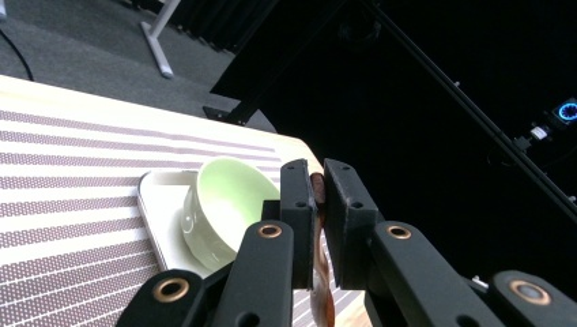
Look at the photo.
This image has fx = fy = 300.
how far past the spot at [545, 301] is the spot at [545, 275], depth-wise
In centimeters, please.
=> Close to 101.6 cm.
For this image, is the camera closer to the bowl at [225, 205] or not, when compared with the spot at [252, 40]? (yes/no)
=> yes
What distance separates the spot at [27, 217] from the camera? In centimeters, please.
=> 21.0 cm or so.
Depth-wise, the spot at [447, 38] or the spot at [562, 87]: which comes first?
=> Going with the spot at [562, 87].
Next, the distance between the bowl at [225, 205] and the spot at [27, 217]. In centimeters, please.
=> That's roughly 17.2 cm.
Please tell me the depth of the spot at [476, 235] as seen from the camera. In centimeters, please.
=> Close to 119.5 cm.
